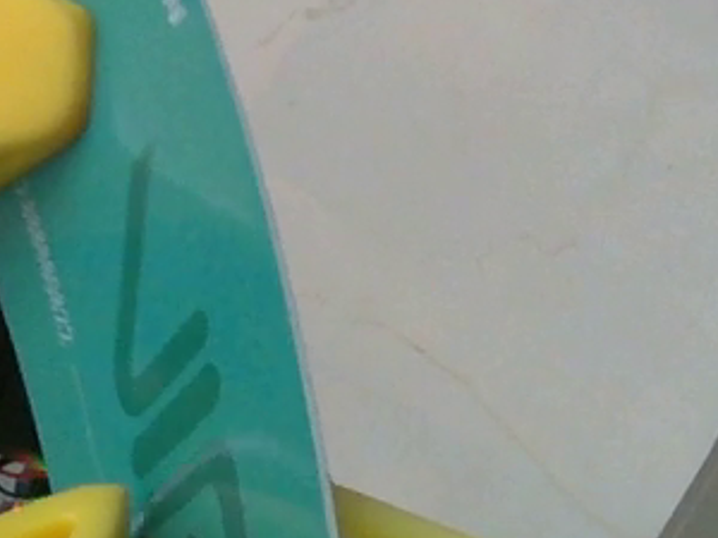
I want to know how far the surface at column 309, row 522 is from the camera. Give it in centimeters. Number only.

7.4

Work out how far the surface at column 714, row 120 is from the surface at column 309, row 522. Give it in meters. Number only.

0.243

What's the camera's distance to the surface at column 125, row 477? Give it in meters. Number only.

0.096

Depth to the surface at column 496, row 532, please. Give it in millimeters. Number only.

276

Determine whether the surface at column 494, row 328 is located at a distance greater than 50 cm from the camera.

No

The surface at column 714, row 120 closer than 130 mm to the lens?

No

